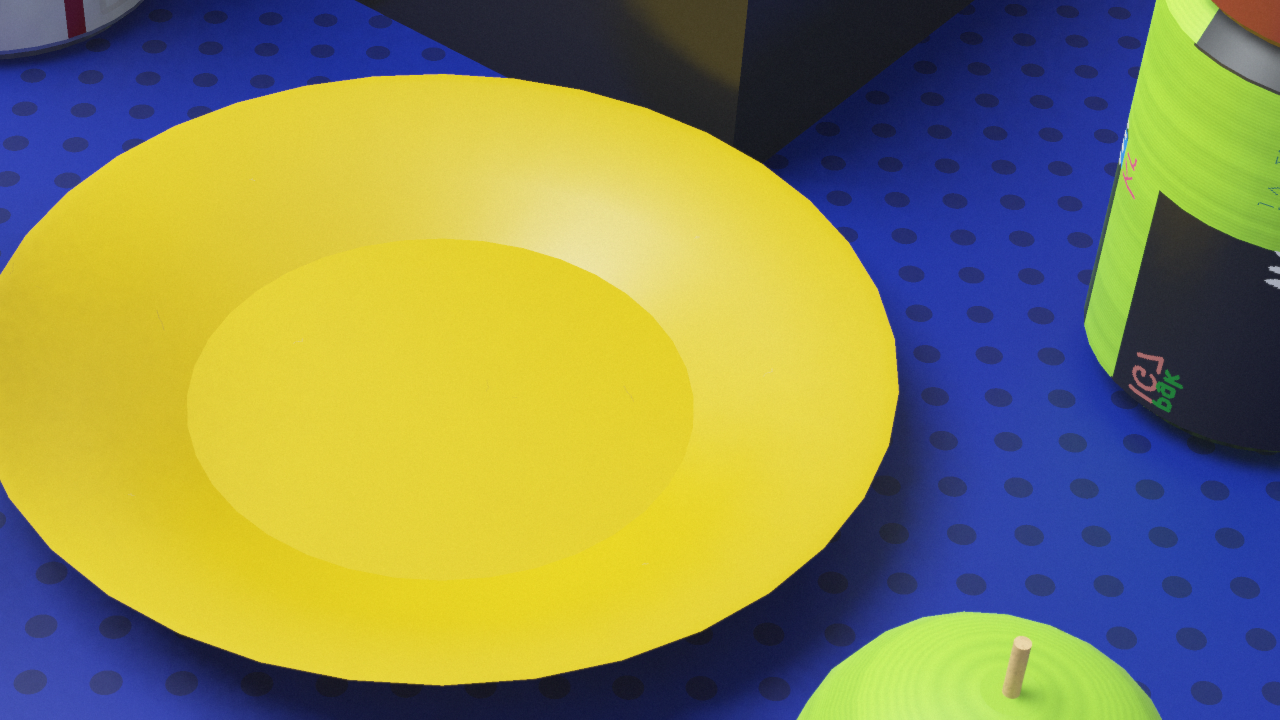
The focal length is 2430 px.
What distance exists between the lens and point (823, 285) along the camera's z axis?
46.4 cm

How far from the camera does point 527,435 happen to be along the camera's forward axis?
446 mm

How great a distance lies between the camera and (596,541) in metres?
0.427

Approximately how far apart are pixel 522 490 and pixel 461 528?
14 millimetres

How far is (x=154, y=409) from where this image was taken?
0.441 meters

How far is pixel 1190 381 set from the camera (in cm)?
44.8

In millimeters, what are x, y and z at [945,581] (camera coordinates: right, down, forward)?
(54, 39, 430)

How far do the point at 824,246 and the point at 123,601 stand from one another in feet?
0.511

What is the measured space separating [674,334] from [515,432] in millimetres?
41

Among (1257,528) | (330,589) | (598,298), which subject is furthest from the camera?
(598,298)

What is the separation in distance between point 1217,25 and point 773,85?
0.118 metres

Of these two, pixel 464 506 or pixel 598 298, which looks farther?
pixel 598 298

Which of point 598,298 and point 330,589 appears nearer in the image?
point 330,589

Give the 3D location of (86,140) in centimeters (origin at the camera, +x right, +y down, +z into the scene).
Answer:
(-11.7, -4.6, 51.2)

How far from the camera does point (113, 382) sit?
1.448 ft

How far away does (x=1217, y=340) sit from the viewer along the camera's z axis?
440 mm

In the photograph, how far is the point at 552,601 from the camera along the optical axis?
406 mm
